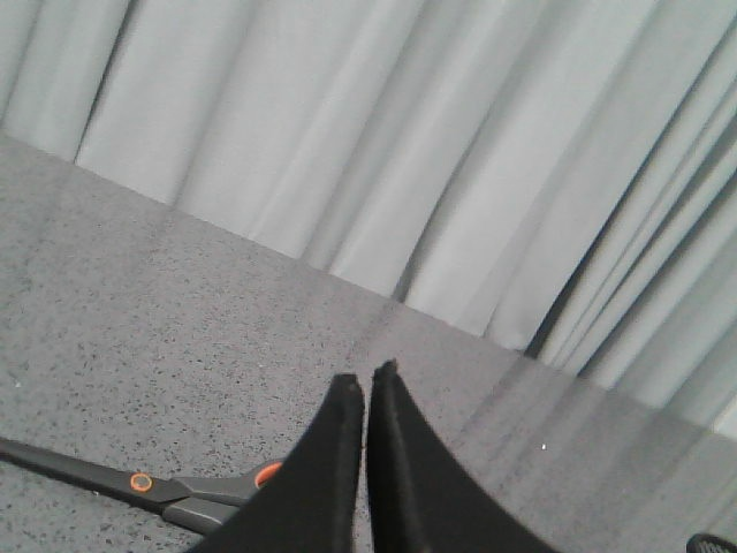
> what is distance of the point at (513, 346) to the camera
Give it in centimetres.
85.7 centimetres.
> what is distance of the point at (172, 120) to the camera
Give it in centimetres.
58.1 centimetres.
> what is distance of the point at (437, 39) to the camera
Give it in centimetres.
61.5 centimetres.
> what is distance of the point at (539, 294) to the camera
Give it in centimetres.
82.3 centimetres.
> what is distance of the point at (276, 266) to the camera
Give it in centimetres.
63.3 centimetres.
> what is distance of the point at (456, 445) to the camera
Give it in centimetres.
49.5 centimetres.
